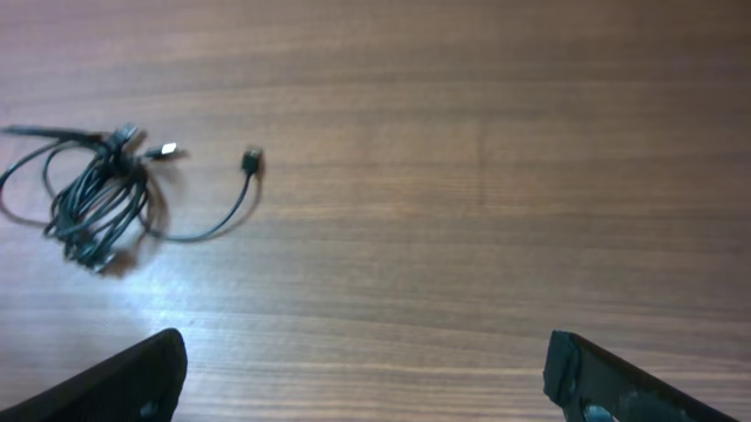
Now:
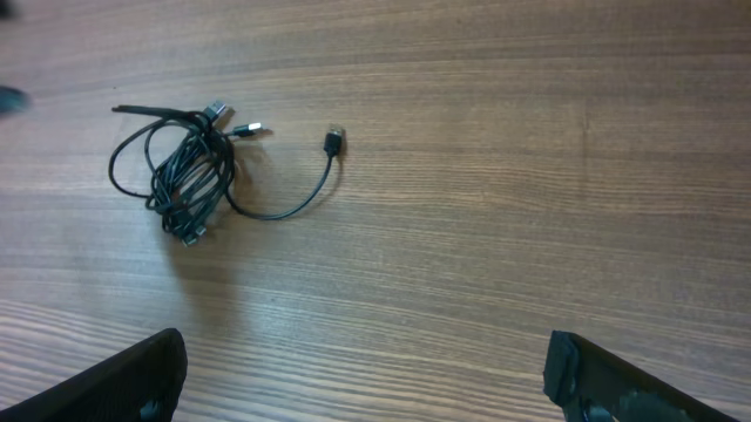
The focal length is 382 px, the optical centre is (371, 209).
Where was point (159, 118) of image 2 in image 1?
[57, 139]
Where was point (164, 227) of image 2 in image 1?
[67, 255]
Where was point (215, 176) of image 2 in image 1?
[125, 199]
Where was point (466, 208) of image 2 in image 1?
[381, 218]
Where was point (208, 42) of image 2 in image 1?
[117, 65]
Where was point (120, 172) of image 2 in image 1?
[14, 200]
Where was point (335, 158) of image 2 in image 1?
[253, 177]
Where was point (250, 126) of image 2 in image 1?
[164, 147]
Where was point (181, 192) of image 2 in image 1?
[86, 218]
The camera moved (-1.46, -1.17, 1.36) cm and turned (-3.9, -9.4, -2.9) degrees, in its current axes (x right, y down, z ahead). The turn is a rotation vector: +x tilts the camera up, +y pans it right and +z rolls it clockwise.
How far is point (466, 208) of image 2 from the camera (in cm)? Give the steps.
Same point in image 1: (381, 218)
Lens distortion: small
With the camera's turn undone = (381, 218) rotated by (3.9, 9.4, 2.9) degrees = (445, 194)
Disparity in x = 445 - 466 = -21 px
Pixels from centre = 445 - 371 = 74 px
Depth = (focal length * move right - pixels from centre * move ahead) / disparity = (382 * (-1.46) - 74 * 1.36) / (-21) = (-557.72 - 100.64) / (-21) = -658.36 / (-21) = 31.4 cm
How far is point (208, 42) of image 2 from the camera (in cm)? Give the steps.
Same point in image 1: (117, 65)
Lens distortion: small
With the camera's turn undone = (117, 65) rotated by (3.9, 9.4, 2.9) degrees = (201, 38)
Disparity in x = 201 - 208 = -7 px, too small to triangulate
Depth ~ 45.6 cm
